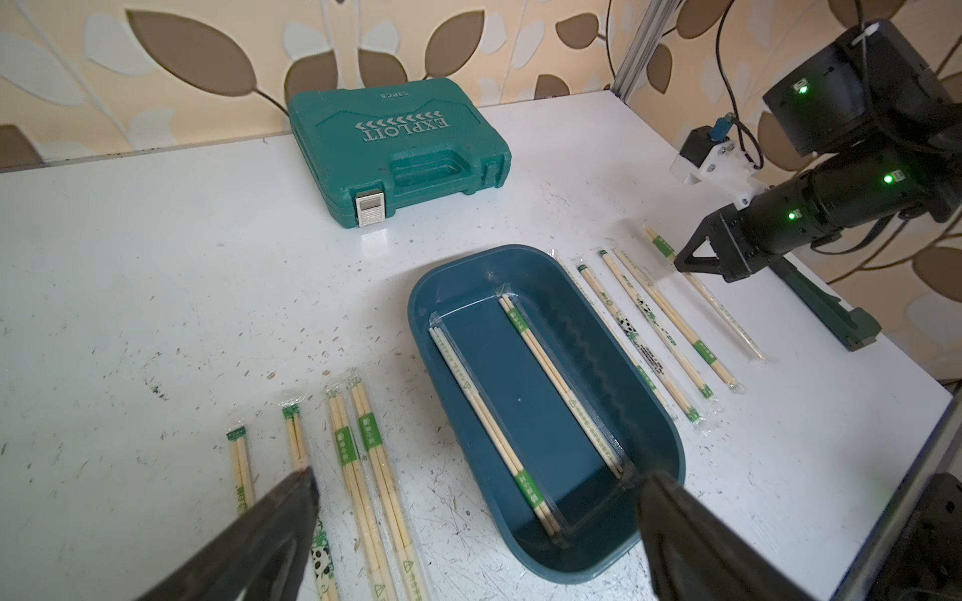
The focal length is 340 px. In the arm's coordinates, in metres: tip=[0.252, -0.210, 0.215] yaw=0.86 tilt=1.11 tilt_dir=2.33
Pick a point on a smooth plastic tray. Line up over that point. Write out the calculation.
Smooth plastic tray: pixel (556, 452)
Spot straight below the gripper: (429, 535)
Gap right in the picture ≈ 0.109 m
Gap up in the picture ≈ 0.060 m
Picture right, in the arm's axes = (cos(yaw), sin(yaw)) = (cos(0.86), sin(0.86)) = (0.652, 0.758)
Picture up, in the arm's axes = (-sin(yaw), cos(yaw)) = (-0.758, 0.652)
Move = gap right * picture right + gap up * picture up = 0.109 * (0.652, 0.758) + 0.060 * (-0.758, 0.652) = (0.026, 0.122) m
Goal = tip + move = (0.252, -0.210) + (0.026, 0.122) = (0.278, -0.088) m
Length of the move = sqrt(0.026^2 + 0.122^2) = 0.125 m
Lined up before moving (within 0.02 m)? 0.125 >= 0.02, so no
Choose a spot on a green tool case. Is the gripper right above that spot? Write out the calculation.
Green tool case: pixel (399, 146)
Spot straight below the gripper: (429, 535)
Gap right in the picture ≈ -0.071 m
Gap up in the picture ≈ 0.365 m
Picture right, in the arm's axes = (cos(yaw), sin(yaw)) = (cos(0.86), sin(0.86)) = (0.652, 0.758)
Picture up, in the arm's axes = (-sin(yaw), cos(yaw)) = (-0.758, 0.652)
Move = gap right * picture right + gap up * picture up = -0.071 * (0.652, 0.758) + 0.365 * (-0.758, 0.652) = (-0.323, 0.184) m
Goal = tip + move = (0.252, -0.210) + (-0.323, 0.184) = (-0.071, -0.026) m
Length of the move = sqrt((-0.323)^2 + 0.184^2) = 0.372 m
Lined up (within 0.02 m)? 0.372 >= 0.02, so no
